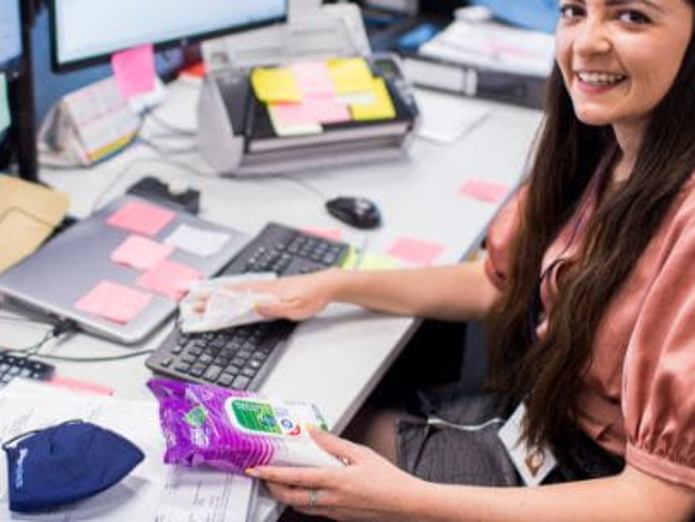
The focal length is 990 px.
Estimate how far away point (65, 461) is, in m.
1.00
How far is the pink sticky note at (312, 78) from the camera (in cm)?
191.5
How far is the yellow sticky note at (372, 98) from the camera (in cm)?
185.9
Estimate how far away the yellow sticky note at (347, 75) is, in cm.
193.8
